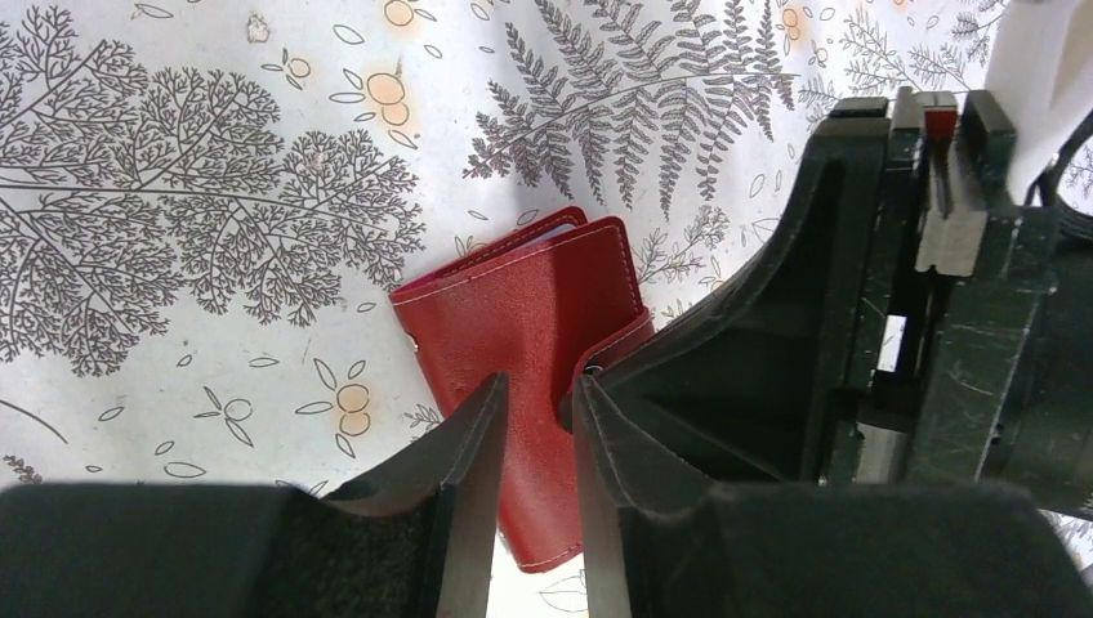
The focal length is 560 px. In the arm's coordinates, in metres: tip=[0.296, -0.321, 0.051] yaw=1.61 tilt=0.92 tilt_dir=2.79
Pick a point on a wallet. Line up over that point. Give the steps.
Wallet: pixel (529, 309)
Where the gripper would land: (502, 370)
Offset right in the picture ≈ 0.008 m
Offset up in the picture ≈ 0.020 m
Picture right, in the arm's axes = (cos(yaw), sin(yaw)) = (cos(1.61), sin(1.61)) = (-0.039, 0.999)
Picture up, in the arm's axes = (-sin(yaw), cos(yaw)) = (-0.999, -0.039)
Move = offset right × picture right + offset up × picture up = 0.008 × (-0.039, 0.999) + 0.020 × (-0.999, -0.039) = (-0.020, 0.007) m
New position = tip + move = (0.296, -0.321) + (-0.020, 0.007) = (0.276, -0.314) m
Distance to move = √((-0.020)² + 0.007²) = 0.021 m
Lined up already (within 0.02 m)? 0.021 ≥ 0.02, so no
